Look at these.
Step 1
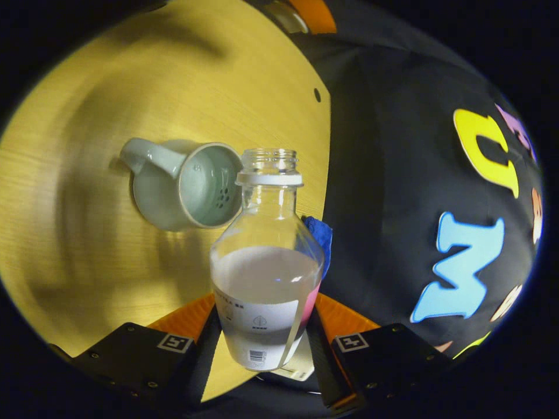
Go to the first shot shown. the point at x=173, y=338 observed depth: 6 cm
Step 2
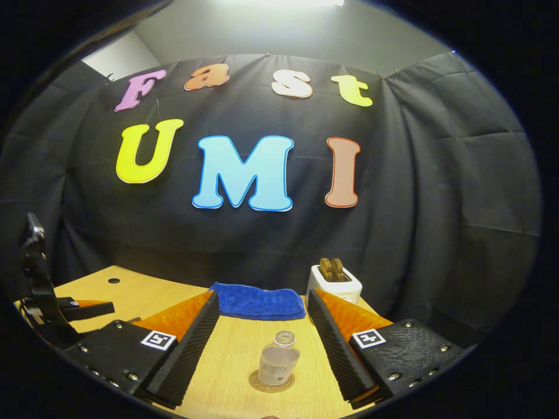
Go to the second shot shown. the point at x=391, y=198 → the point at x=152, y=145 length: 97 cm
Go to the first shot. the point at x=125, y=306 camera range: 12 cm
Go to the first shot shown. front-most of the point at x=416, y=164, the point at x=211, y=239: The point at x=211, y=239
